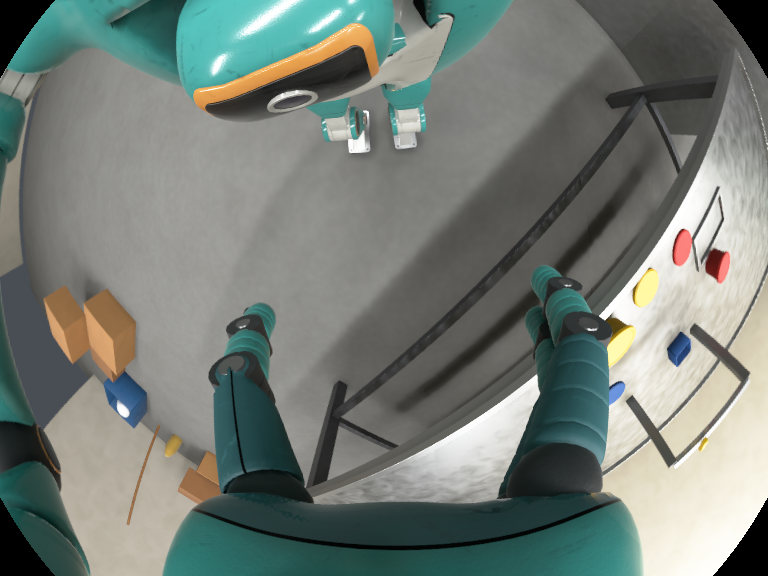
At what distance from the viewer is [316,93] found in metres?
0.092

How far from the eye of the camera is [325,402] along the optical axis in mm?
1730

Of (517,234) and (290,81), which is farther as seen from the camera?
(517,234)

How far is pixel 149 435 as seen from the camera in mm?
2475

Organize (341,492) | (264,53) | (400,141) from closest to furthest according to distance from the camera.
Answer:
1. (264,53)
2. (341,492)
3. (400,141)

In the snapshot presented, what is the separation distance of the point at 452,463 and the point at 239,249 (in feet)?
4.565

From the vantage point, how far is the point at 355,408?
173.7cm

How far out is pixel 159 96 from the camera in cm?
88.8

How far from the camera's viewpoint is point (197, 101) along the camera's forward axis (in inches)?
2.96

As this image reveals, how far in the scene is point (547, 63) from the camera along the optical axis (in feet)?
2.607

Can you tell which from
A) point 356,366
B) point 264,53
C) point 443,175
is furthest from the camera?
point 356,366

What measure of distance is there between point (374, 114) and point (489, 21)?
1.055 m

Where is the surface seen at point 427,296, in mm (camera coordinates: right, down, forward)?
(225, 44, 1350)

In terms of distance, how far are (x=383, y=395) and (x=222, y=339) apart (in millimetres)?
1174

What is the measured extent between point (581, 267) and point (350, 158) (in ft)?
4.545

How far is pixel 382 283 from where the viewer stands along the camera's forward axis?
133.3cm

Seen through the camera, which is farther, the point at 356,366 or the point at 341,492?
the point at 356,366

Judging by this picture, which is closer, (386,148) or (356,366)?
(386,148)

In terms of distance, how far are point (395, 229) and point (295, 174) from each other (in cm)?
55.1

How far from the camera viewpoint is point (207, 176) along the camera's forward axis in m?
1.124

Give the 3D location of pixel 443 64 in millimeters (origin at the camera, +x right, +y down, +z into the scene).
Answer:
(59, -220, 189)

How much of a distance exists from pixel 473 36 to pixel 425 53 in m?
0.051

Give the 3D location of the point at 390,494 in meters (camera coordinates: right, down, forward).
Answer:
(0.023, 0.715, 0.718)
